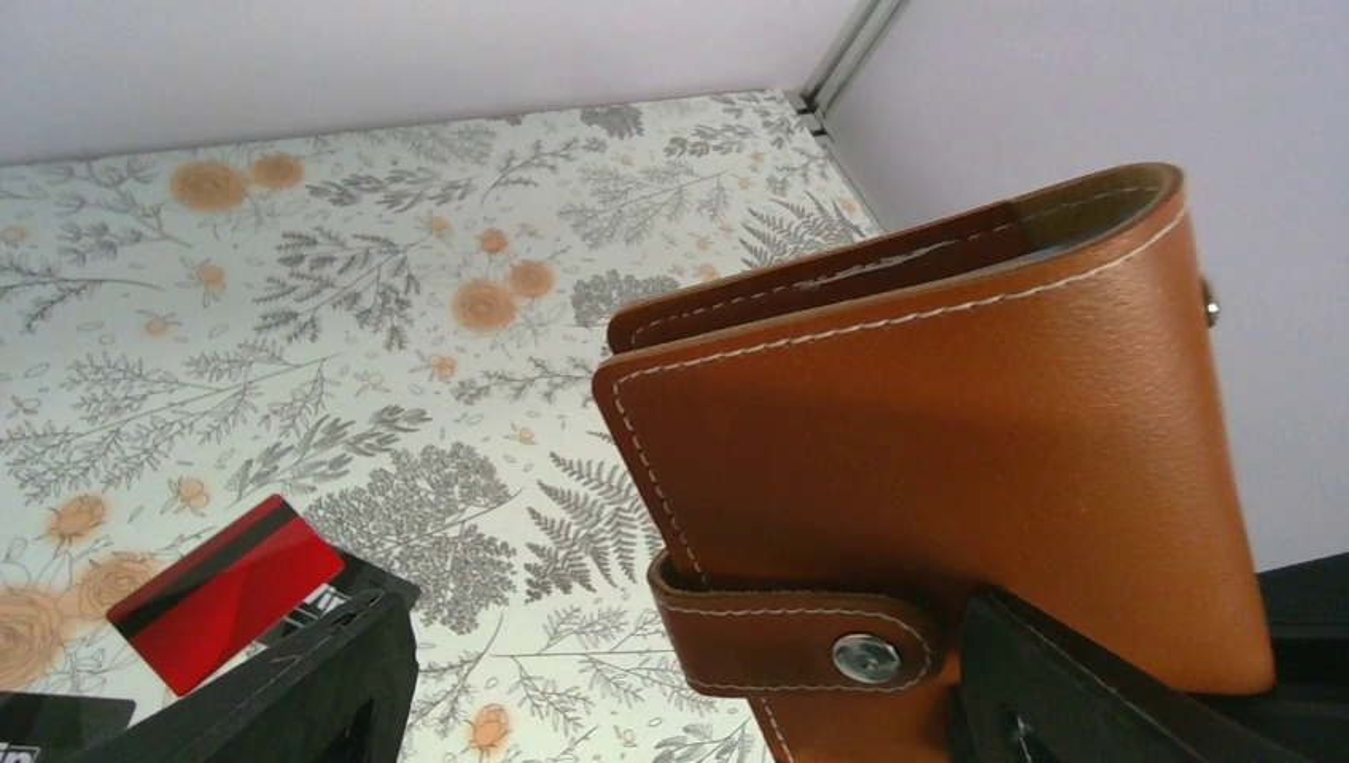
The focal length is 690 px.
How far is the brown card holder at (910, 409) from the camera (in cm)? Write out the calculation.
Physical size ≈ 7.2 cm
Edge pixels: (666, 542), (1222, 422)
Size in pixels = √((1222 - 666)² + (542 - 422)²) = 569 px
Distance = focal length × physical size / size in pixels = 690 × 7.2 / 569 = 8.7 cm
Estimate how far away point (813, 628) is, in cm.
9.8
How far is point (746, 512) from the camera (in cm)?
9.8
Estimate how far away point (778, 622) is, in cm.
9.9
